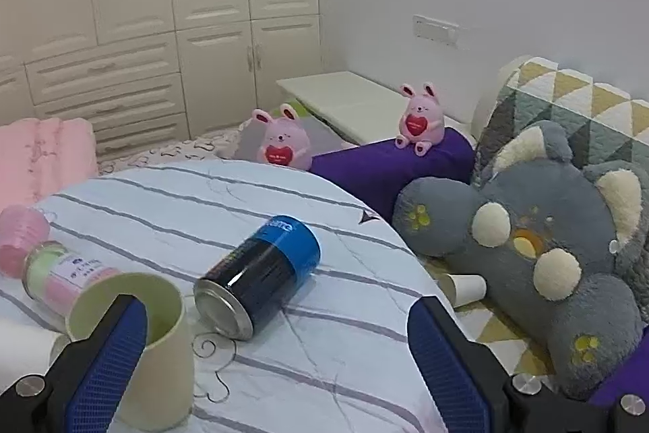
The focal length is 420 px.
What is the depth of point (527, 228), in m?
0.675
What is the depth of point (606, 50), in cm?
73.2
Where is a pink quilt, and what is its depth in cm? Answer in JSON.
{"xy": [11, 166], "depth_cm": 110.4}
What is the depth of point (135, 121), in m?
2.061
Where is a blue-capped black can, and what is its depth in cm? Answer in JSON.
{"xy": [246, 287], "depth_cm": 31.9}
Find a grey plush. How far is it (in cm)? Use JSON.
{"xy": [550, 199], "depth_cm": 64.8}
